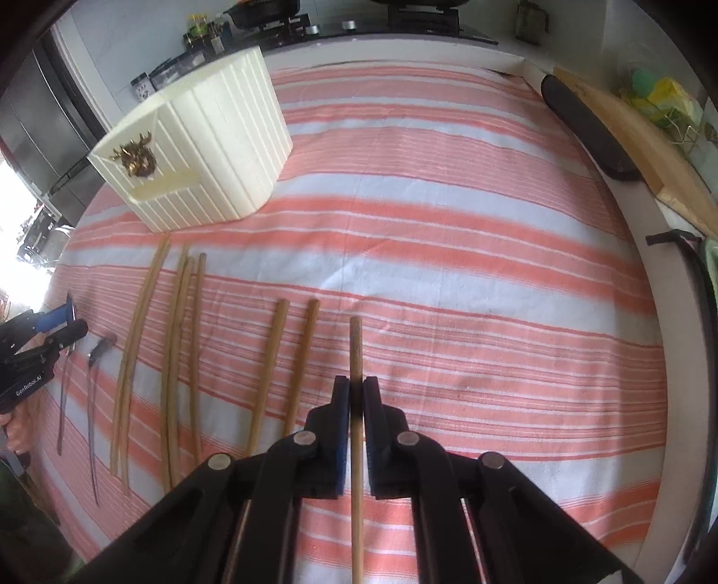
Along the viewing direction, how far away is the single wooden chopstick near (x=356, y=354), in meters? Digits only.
0.134
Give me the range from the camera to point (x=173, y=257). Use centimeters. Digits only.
21.2
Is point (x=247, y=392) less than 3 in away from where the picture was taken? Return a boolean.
false
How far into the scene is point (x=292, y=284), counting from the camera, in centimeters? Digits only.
18.0
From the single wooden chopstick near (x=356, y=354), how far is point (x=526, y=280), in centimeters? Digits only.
12.4
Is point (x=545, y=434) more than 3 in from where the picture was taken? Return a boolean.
true
